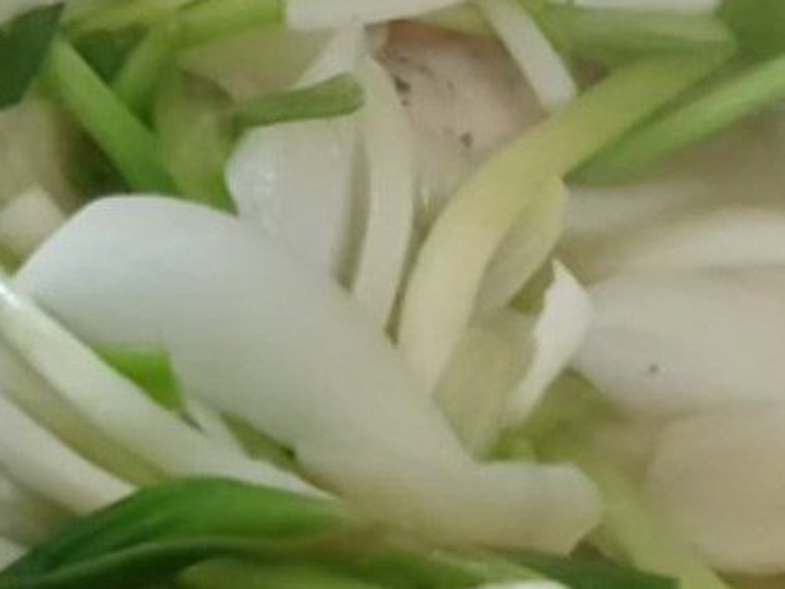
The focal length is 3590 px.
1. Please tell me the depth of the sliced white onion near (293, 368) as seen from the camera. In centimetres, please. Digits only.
51.1
